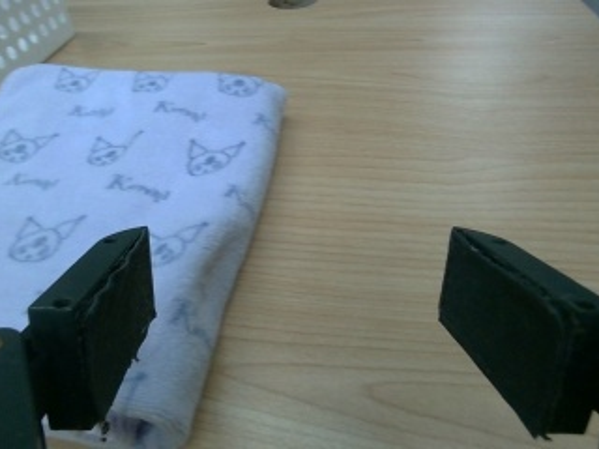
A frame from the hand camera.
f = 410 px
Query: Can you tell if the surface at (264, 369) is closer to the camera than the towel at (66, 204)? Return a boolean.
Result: true
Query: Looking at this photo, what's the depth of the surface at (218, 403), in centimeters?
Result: approximately 13.2cm
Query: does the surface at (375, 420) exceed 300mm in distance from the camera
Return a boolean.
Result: false
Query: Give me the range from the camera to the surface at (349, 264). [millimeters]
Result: approximately 173mm
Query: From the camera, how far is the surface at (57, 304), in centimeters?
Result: approximately 6.2cm
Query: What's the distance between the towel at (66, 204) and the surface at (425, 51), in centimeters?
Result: approximately 27.0cm
